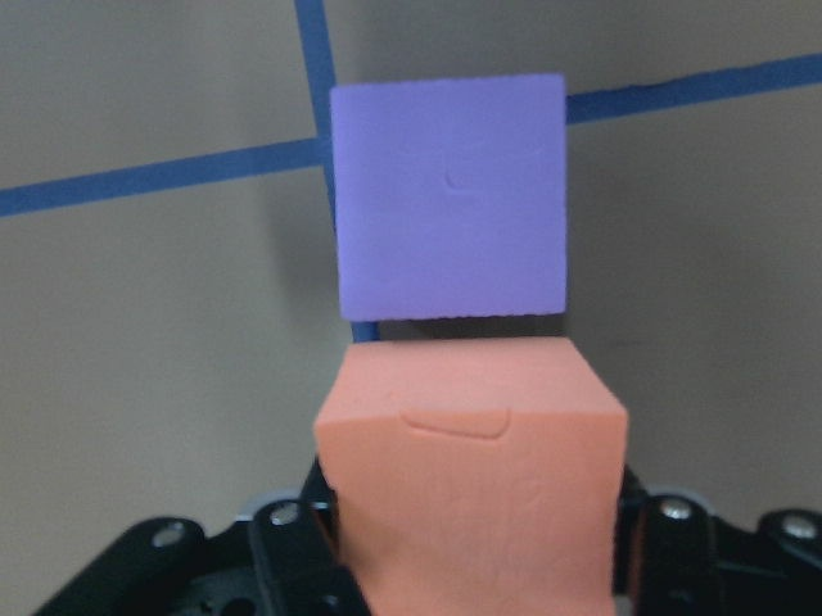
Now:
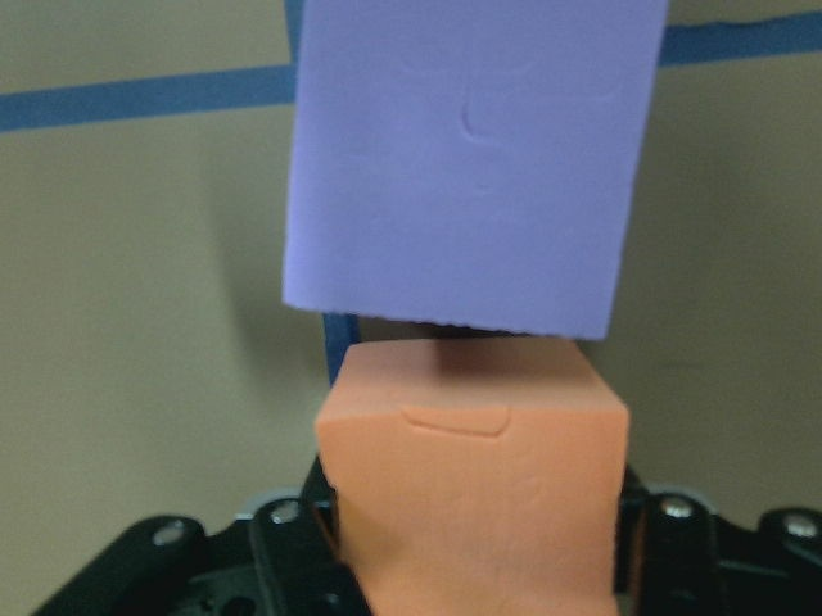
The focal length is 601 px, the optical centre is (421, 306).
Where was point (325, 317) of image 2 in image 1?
[354, 324]
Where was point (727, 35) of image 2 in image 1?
[640, 94]
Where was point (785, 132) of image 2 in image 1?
[690, 162]
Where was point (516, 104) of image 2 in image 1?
[480, 168]
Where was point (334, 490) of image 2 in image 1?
moved
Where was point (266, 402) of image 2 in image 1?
[312, 393]
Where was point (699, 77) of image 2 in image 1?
[622, 126]
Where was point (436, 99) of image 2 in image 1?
[427, 169]
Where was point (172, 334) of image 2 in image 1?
[237, 344]
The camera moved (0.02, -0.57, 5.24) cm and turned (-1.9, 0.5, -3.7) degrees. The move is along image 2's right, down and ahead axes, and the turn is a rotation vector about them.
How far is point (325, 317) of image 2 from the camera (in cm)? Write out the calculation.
Same point in image 1: (354, 324)
Lens distortion: small
Corrected for the turn = (354, 324) rotated by (1.9, -0.5, 3.7) degrees = (348, 300)
Shift in x = 348 − 325 = 23 px
Pixels from centre = 348 − 421 = -73 px
Depth = (focal length × move right − pixels from centre × move ahead) ÷ shift = (601 × 0.02 − (-73) × 5.24) ÷ 23 = (12.02 − (-382.52)) ÷ 23 = 394.54 ÷ 23 = 17.2 cm
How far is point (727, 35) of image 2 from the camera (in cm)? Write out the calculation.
Same point in image 1: (640, 94)
Lens distortion: small
Corrected for the turn = (640, 94) rotated by (1.9, -0.5, 3.7) degrees = (651, 87)
Shift in x = 651 − 727 = -76 px
Pixels from centre = 651 − 421 = 230 px
Depth = (focal length × move right − pixels from centre × move ahead) ÷ shift = (601 × 0.02 − 230 × 5.24) ÷ (-76) = (12.02 − 1205.2) ÷ (-76) = -1193.18 ÷ (-76) = 15.7 cm
